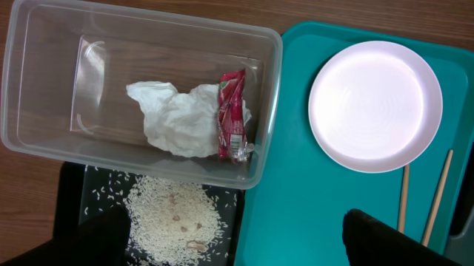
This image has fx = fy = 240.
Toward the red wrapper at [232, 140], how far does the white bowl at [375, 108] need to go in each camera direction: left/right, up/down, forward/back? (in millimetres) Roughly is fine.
213 left, 47 down, 27 back
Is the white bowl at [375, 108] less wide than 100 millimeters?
no
